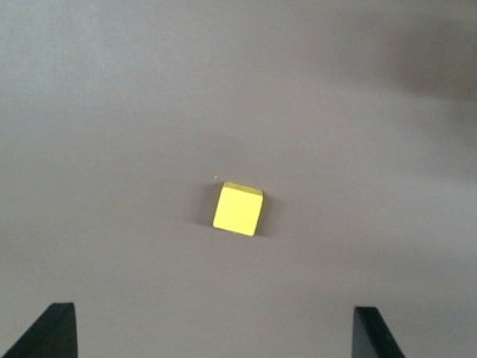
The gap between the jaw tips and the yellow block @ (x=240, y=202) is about 15.0 inches.
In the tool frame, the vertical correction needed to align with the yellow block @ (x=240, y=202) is 1.9 inches down.
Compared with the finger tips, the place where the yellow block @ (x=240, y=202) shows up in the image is higher.
